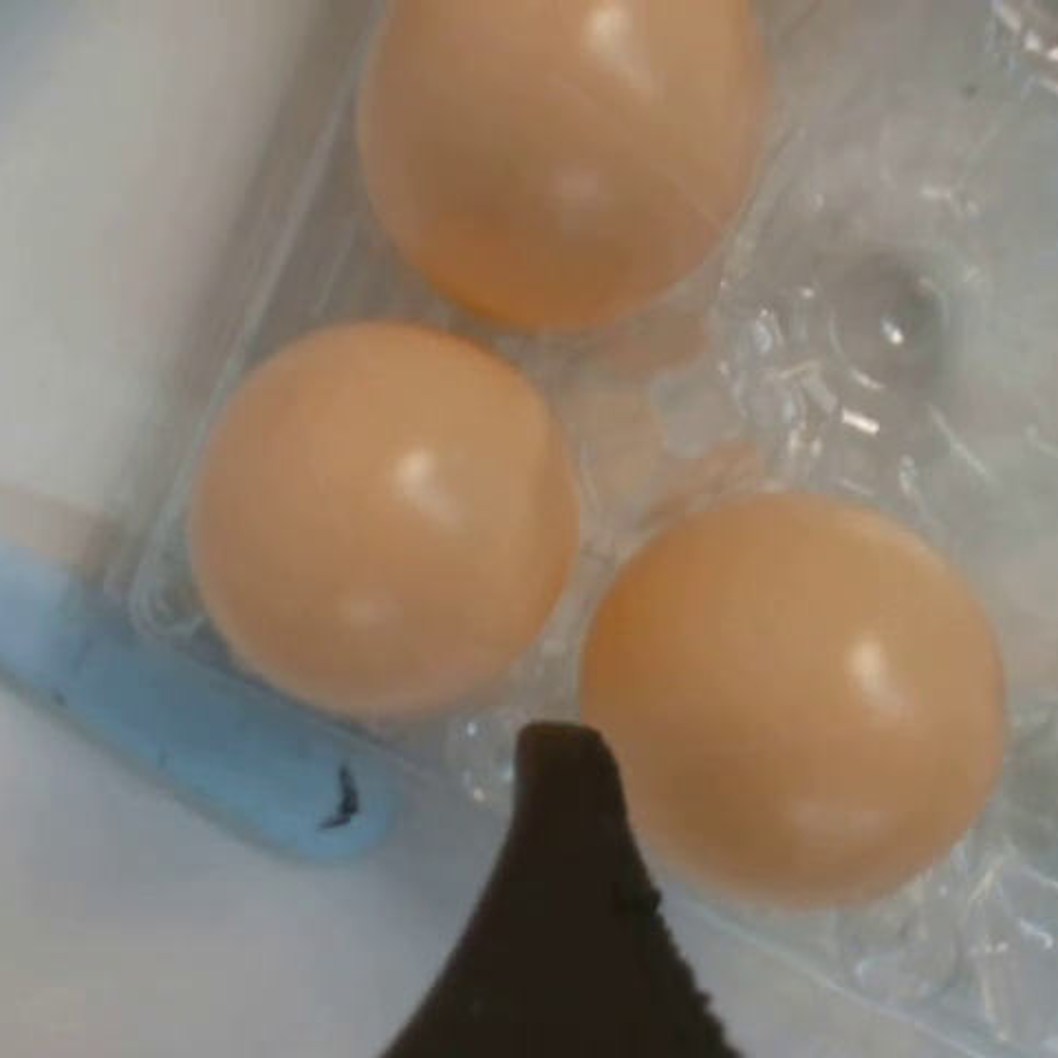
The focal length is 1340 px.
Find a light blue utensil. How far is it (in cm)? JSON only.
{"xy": [263, 765], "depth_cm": 20.3}
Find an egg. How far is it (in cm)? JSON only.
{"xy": [792, 688], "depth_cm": 13.9}
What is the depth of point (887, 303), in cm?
18.5
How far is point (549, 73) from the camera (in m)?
0.141
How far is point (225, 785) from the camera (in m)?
0.204
